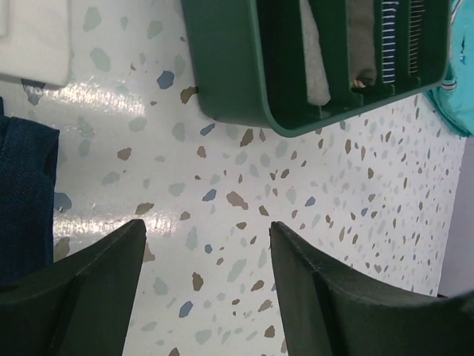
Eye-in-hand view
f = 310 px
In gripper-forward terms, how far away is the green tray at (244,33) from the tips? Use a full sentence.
Depth-wise, along the approach, the green tray at (244,33) lies in front of the fingers by 101 millimeters.
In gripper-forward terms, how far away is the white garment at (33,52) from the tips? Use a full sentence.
Depth-wise, along the approach, the white garment at (33,52) lies in front of the fingers by 81 millimeters.
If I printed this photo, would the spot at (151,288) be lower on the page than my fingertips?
Yes.
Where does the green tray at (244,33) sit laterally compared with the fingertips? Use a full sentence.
The TCP must translate sideways to align with the green tray at (244,33), by 21 millimeters to the right.
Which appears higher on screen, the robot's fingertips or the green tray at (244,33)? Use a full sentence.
The green tray at (244,33) is higher in the camera image.
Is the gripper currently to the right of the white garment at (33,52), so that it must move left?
yes
